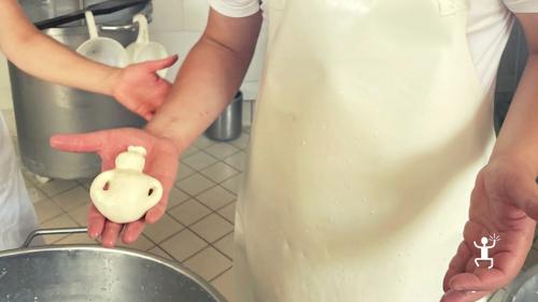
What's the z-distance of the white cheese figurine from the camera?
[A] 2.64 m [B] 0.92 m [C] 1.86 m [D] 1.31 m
D
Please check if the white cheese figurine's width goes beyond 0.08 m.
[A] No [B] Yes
B
